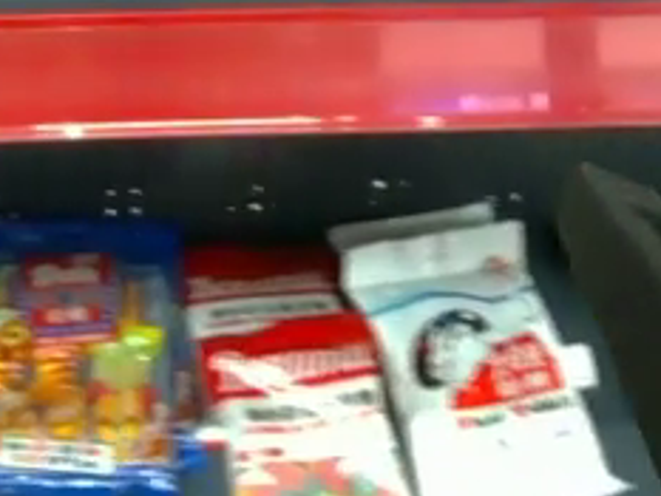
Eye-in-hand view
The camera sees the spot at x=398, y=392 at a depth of 65.0 centimetres.
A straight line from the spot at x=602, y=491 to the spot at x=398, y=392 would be 14.2 centimetres long.
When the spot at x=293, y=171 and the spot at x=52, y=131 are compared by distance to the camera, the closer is the spot at x=52, y=131.
